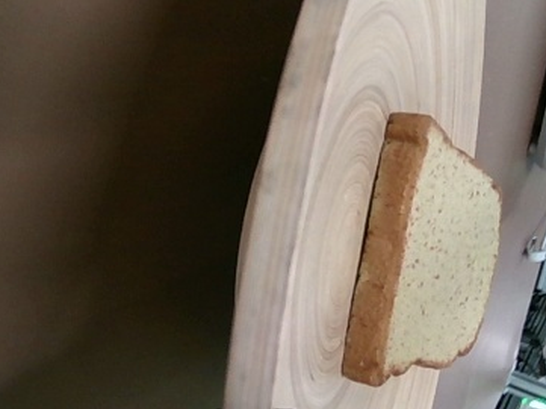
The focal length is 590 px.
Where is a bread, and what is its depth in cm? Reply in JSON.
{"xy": [430, 247], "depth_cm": 22.3}
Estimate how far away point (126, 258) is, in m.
0.162
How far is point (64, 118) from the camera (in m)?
0.134
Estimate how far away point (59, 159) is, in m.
0.136
